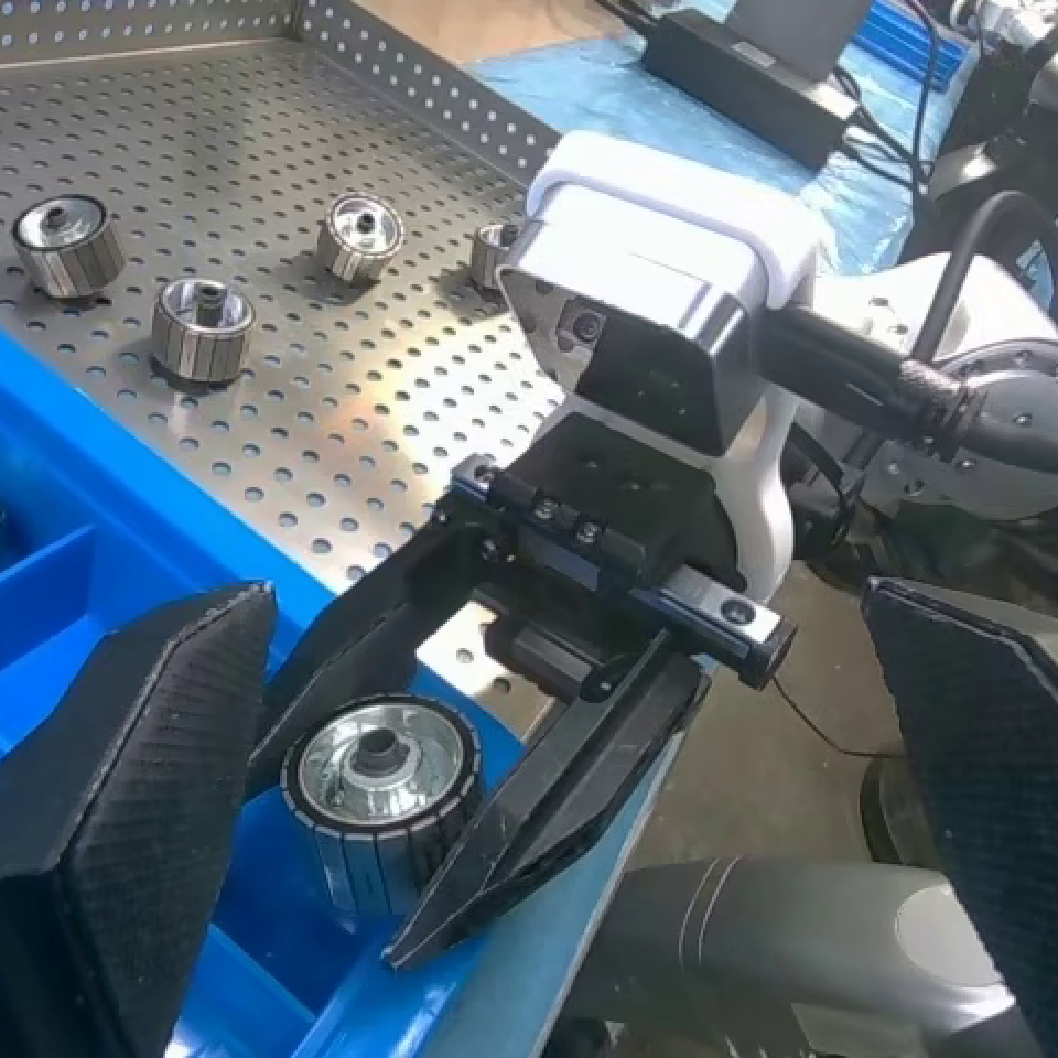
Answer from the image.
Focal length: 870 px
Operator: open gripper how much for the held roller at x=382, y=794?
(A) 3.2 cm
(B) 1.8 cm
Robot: A
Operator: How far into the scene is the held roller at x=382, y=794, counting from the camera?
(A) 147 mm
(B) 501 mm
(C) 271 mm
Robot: A
